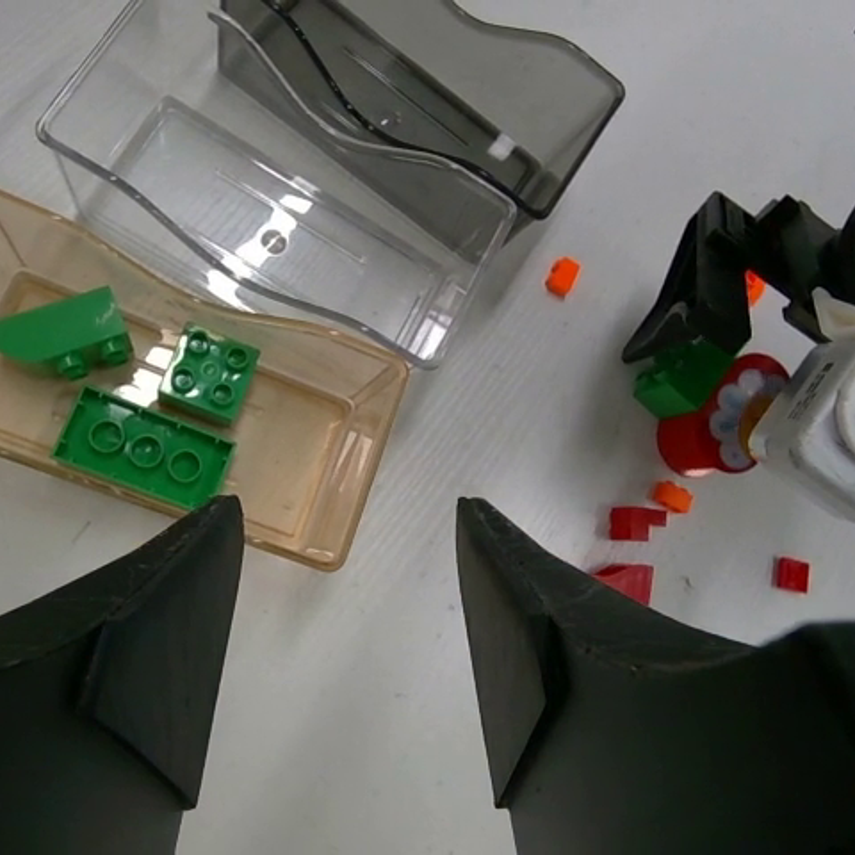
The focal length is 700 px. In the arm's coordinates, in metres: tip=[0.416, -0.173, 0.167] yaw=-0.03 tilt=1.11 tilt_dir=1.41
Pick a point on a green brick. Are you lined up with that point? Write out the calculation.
Green brick: pixel (139, 449)
Where the gripper would land if lowered vertically: (273, 546)
Offset right in the picture: about -0.054 m
Offset up in the picture: about 0.036 m
Picture right, in the arm's axes = (cos(yaw), sin(yaw)) = (cos(-0.03), sin(-0.03)) = (1.000, -0.030)
Picture up, in the arm's axes = (-sin(yaw), cos(yaw)) = (0.030, 1.000)
Move = offset right * picture right + offset up * picture up = -0.054 * (1.000, -0.030) + 0.036 * (0.030, 1.000) = (-0.053, 0.038) m
Target = tip + move = (0.416, -0.173) + (-0.053, 0.038) = (0.363, -0.135) m
Length of the move = sqrt((-0.053)^2 + 0.038^2) = 0.065 m
Lined up (within 0.02 m)? 0.065 >= 0.02, so no
